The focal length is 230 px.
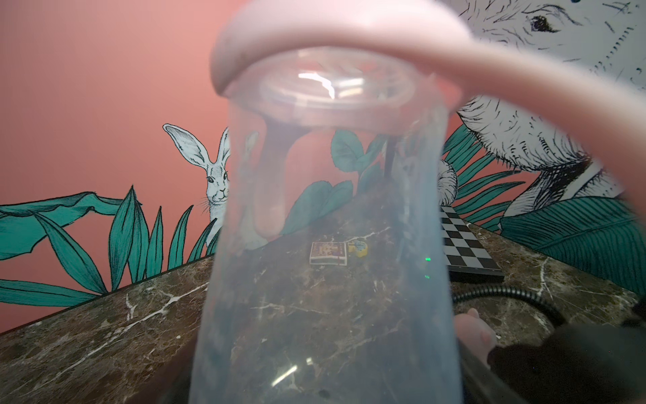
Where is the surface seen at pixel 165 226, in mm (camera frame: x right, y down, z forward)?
(-337, 64, 502)

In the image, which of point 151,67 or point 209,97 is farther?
point 209,97

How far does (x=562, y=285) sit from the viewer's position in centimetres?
46.6

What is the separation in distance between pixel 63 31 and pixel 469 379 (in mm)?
585

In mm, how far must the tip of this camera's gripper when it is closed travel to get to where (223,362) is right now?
61

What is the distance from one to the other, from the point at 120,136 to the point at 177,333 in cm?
34.4

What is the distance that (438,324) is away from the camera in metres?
0.294

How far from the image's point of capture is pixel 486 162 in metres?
0.675

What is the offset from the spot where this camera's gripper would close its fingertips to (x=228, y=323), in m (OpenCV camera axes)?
(-0.102, 0.088, 0.166)

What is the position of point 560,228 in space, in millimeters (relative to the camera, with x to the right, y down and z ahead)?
(621, 79, 577)

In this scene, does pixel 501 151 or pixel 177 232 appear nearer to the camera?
pixel 177 232

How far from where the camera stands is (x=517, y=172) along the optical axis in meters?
0.620

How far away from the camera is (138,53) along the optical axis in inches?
15.67

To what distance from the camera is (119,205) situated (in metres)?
0.442

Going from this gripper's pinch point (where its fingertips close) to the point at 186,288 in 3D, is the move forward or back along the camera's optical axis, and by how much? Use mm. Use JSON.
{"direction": "forward", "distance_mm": 365}

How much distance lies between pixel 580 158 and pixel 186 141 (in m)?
0.888

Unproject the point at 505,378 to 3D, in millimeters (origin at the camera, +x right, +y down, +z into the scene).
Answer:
(105, 95, 126)

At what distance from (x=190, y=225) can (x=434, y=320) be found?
519mm

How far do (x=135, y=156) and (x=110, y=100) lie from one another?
94 millimetres

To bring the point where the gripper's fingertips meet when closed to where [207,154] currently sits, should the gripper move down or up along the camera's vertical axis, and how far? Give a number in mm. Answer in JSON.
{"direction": "up", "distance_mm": 137}

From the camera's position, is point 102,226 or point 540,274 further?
point 540,274

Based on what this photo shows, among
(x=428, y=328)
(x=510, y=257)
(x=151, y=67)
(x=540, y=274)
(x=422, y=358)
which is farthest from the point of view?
(x=510, y=257)

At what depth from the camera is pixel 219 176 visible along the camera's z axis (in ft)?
1.781

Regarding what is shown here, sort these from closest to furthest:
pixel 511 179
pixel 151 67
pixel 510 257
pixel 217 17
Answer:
pixel 151 67 < pixel 217 17 < pixel 510 257 < pixel 511 179

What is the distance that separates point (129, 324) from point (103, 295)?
140mm

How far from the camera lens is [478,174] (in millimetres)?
700

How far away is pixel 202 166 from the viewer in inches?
20.17
